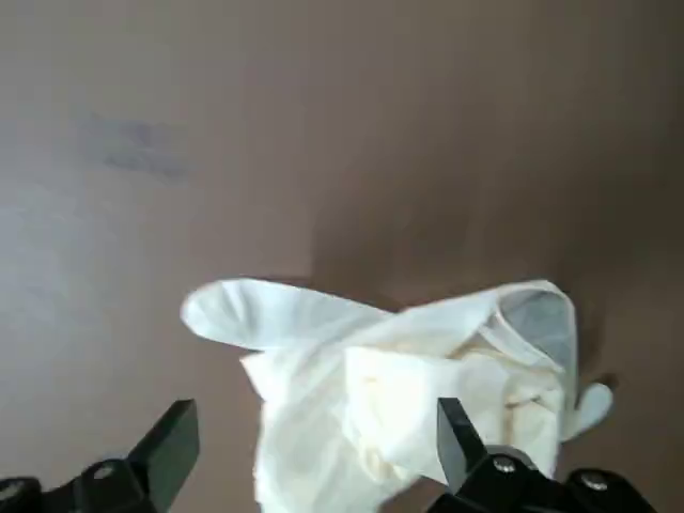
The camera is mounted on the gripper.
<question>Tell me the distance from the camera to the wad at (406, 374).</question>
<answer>17.0 centimeters.</answer>
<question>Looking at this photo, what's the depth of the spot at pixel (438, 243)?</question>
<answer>17.3 centimeters.</answer>
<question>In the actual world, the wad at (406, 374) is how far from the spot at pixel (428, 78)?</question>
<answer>11.6 centimeters.</answer>
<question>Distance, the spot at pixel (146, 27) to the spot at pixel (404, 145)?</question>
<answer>10.1 centimeters.</answer>
